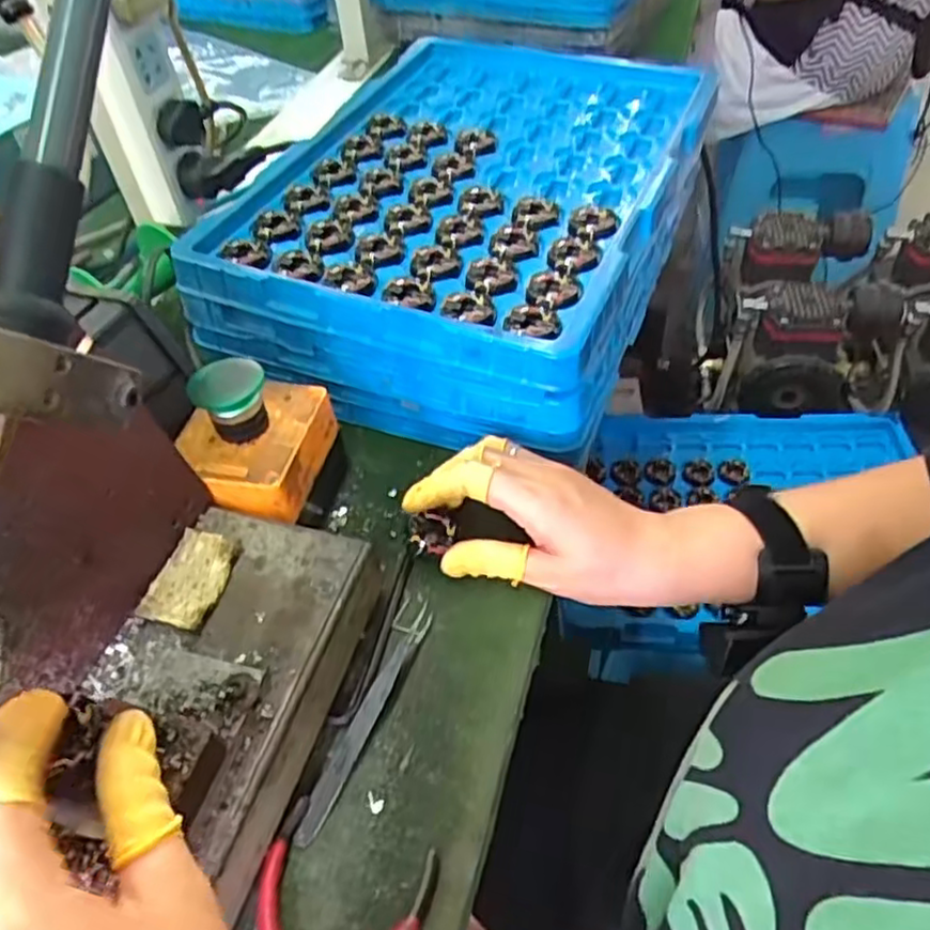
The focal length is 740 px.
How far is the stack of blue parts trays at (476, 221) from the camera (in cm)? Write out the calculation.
Edges: (173, 246), (670, 246)
Real span across the line of sight ≈ 37.1 cm
Apparent span = 670 − 173 = 497 px
Depth = focal length × real span / apparent span = 740 × 37.1 / 497 = 55.2 cm
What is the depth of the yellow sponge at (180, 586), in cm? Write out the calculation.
Edges: (219, 534), (166, 625)
Real span across the line of sight ≈ 5.1 cm
Apparent span = √((219 − 166)² + (625 − 534)²) = 105 px
Depth = focal length × real span / apparent span = 740 × 5.1 / 105 = 35.9 cm
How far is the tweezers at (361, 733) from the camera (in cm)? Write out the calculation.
Edges: (424, 598), (300, 848)
Real span across the line of sight ≈ 13.5 cm
Apparent span = √((424 − 300)² + (848 − 598)²) = 279 px
Depth = focal length × real span / apparent span = 740 × 13.5 / 279 = 35.8 cm
